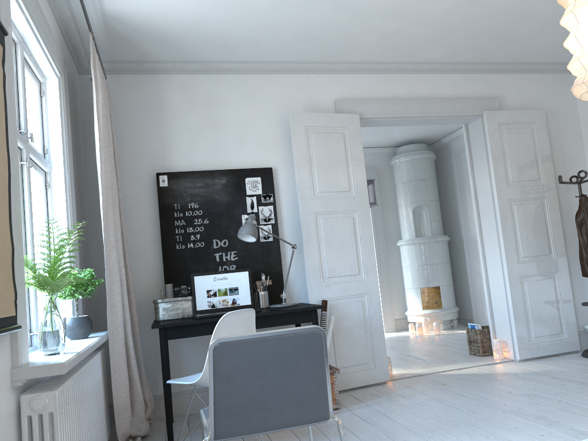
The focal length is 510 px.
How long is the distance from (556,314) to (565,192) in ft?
4.02

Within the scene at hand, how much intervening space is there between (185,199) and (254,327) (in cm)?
150

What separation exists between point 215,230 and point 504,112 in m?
2.97

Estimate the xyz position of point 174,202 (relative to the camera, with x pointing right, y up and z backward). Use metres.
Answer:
(-0.96, 0.21, -4.07)

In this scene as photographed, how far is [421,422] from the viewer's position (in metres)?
3.14

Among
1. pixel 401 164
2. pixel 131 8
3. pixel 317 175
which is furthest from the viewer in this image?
pixel 401 164

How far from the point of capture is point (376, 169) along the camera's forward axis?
7.84m

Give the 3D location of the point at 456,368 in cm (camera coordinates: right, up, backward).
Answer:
(146, -125, -458)

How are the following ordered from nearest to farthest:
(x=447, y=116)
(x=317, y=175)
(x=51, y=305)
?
(x=51, y=305)
(x=317, y=175)
(x=447, y=116)

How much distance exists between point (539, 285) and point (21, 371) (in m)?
4.38

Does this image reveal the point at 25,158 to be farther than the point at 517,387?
No

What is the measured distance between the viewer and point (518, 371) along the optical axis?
4.25 meters

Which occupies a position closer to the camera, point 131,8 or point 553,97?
point 131,8

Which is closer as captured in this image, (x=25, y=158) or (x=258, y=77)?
(x=25, y=158)

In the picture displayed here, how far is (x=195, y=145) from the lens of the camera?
4.22 m

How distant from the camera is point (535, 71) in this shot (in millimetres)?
5080

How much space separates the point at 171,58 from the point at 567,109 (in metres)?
3.89

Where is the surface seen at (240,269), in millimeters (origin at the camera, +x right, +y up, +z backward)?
(-436, -318, -4137)

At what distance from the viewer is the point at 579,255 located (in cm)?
464

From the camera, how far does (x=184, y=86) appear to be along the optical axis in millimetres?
4258

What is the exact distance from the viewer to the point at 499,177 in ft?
15.7

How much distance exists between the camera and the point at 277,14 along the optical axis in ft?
11.8

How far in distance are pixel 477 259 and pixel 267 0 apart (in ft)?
16.5
